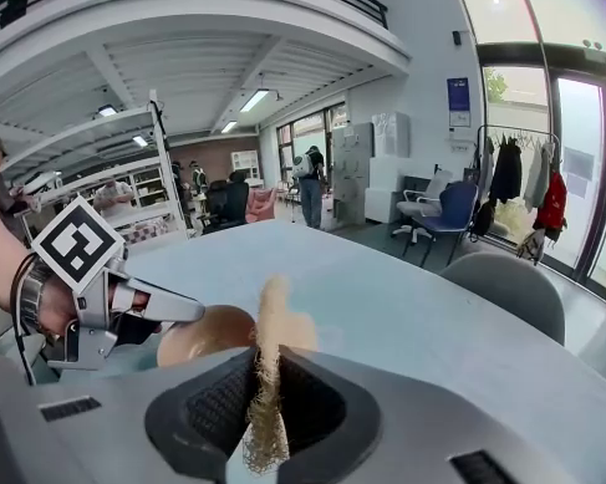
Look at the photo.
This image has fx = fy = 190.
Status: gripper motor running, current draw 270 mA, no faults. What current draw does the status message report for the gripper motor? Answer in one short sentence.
The reported current draw is 270 mA.

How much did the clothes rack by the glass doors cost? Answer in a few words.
Can't tell from the photo.

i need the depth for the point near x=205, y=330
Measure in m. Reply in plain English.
0.21 m.

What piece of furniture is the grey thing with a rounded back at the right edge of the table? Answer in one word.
Chair

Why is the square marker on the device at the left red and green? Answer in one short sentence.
The square marker is actually black and white.

